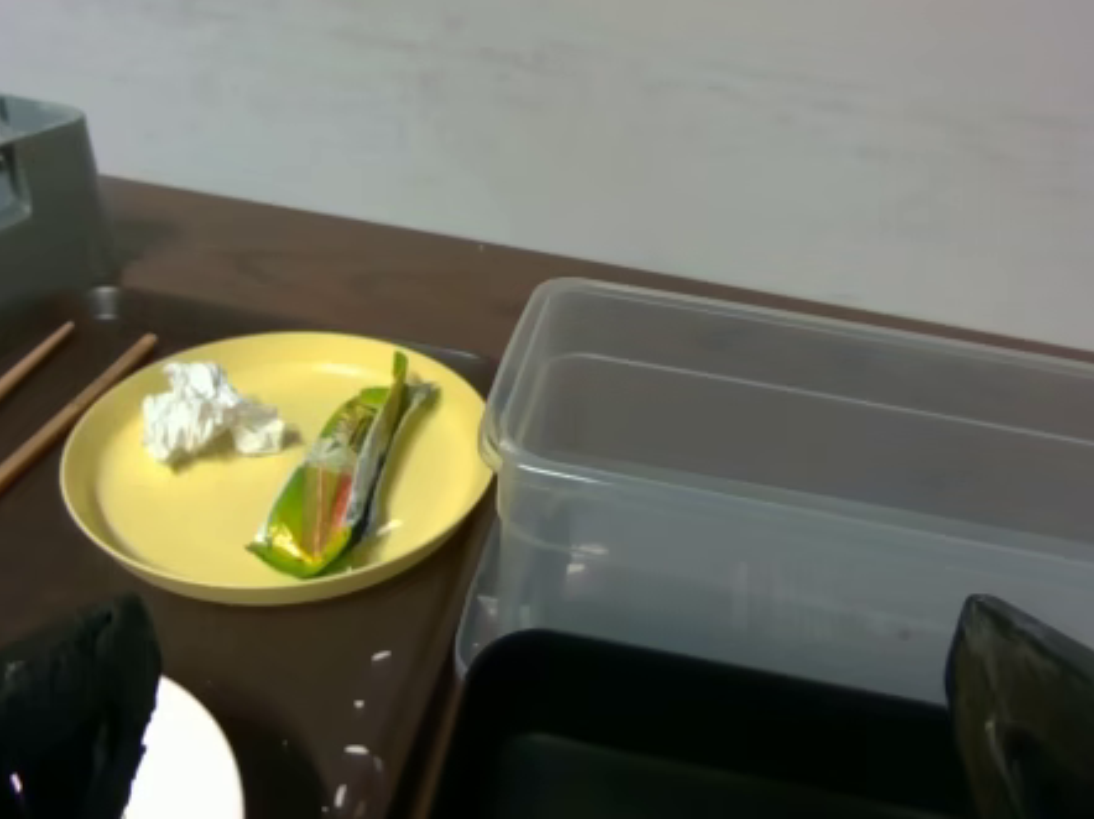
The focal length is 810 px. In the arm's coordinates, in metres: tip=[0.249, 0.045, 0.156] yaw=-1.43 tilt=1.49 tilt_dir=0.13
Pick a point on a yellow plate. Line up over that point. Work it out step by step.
Yellow plate: pixel (172, 520)
Where the gripper would land: below the picture
Gap right in the picture ~ -0.145 m
Gap up in the picture ~ 0.191 m
Picture right, in the arm's axes = (cos(yaw), sin(yaw)) = (cos(-1.43), sin(-1.43)) = (0.140, -0.990)
Picture up, in the arm's axes = (-sin(yaw), cos(yaw)) = (0.990, 0.140)
Move = gap right * picture right + gap up * picture up = -0.145 * (0.140, -0.990) + 0.191 * (0.990, 0.140) = (0.169, 0.170) m
Goal = tip + move = (0.249, 0.045) + (0.169, 0.170) = (0.418, 0.215) m
Distance to move = sqrt(0.169**2 + 0.170**2) = 0.240 m
Lined up to begin with (within 0.02 m)? 0.240 >= 0.02, so no
